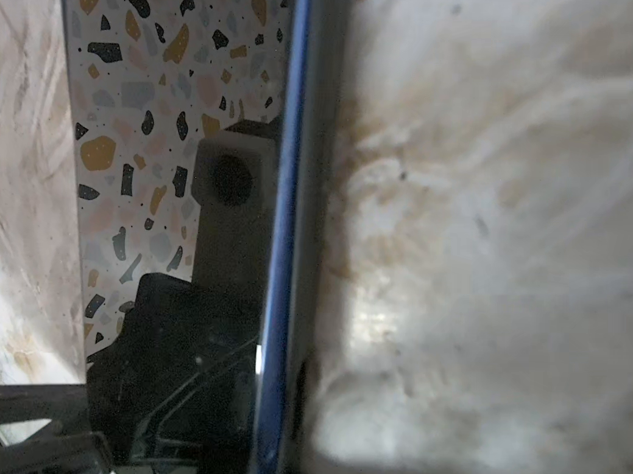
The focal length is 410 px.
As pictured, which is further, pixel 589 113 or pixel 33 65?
pixel 33 65

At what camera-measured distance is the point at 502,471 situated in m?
0.068

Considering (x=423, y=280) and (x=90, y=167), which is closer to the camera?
(x=423, y=280)

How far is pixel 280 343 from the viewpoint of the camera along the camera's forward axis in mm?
80

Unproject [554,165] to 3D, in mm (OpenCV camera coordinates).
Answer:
(28, -8, 58)

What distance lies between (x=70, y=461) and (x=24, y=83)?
0.402 feet

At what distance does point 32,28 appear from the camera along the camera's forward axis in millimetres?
123

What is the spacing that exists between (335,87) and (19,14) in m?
0.126

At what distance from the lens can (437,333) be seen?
7.0 centimetres

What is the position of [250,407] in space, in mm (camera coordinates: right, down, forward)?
(-14, 34, 84)

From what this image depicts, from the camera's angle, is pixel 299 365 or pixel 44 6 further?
pixel 44 6

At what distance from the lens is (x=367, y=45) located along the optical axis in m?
0.068

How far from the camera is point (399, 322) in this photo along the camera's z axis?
0.073m

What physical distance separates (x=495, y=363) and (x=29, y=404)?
0.126 metres

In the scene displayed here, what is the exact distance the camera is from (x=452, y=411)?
0.071 m

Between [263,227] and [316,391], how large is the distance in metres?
0.034

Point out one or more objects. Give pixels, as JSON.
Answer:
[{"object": "screen", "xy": [159, 63]}]

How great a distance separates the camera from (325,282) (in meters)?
0.080
